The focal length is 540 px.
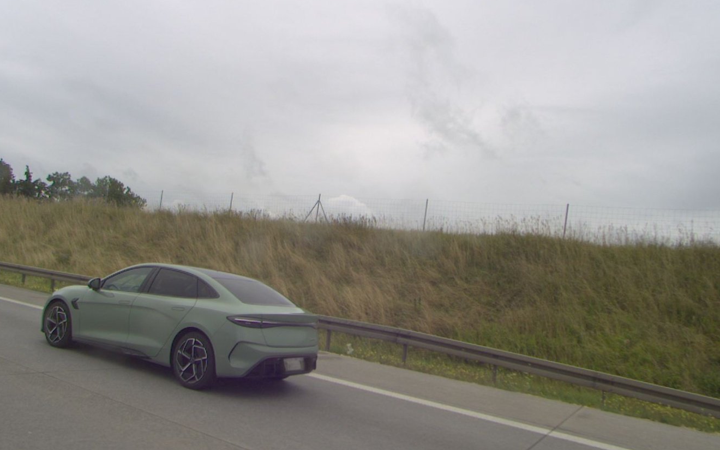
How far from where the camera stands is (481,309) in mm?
15629

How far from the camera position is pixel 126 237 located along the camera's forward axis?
26411 millimetres

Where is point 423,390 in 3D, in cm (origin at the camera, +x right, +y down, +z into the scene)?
(102, 259, 861)

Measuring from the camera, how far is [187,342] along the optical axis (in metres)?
6.47

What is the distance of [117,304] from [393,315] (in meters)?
10.1

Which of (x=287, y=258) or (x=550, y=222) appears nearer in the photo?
(x=550, y=222)

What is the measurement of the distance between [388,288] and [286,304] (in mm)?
11685

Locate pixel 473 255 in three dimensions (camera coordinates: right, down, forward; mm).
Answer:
(3841, 998, 18516)

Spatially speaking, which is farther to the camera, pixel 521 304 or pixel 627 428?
pixel 521 304

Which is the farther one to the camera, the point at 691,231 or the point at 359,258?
the point at 359,258

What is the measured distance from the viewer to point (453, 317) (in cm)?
1533

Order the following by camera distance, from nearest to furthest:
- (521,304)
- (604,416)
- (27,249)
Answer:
(604,416), (521,304), (27,249)

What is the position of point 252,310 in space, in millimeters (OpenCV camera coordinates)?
(-1261, 957, 6173)

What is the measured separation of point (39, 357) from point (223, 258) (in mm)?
15291

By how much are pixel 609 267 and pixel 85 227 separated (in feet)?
83.3

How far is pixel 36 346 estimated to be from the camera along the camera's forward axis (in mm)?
7602

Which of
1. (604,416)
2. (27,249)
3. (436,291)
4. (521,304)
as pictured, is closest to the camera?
(604,416)

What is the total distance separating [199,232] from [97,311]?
17.7 m

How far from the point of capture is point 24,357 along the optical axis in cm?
677

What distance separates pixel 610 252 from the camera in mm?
17073

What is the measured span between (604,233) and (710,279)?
11.6ft

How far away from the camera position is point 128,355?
706 centimetres

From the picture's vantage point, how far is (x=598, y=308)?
14.8 metres
